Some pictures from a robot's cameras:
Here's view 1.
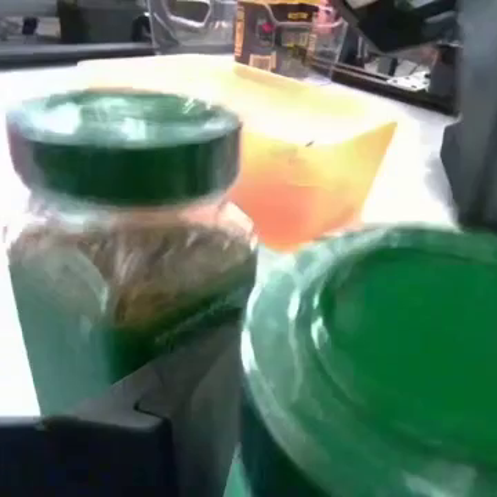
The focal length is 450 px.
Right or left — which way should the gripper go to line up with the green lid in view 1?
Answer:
Left
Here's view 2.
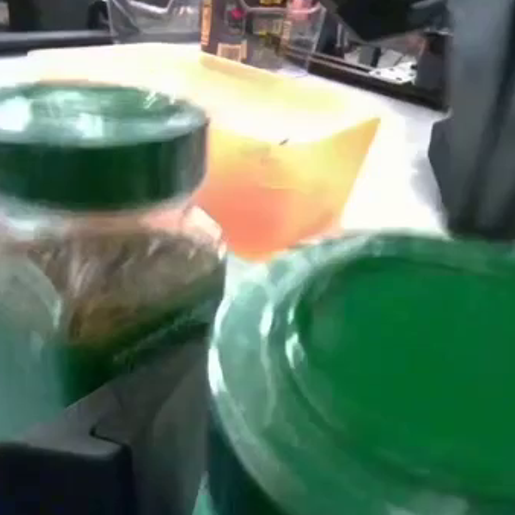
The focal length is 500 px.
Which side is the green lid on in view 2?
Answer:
Left
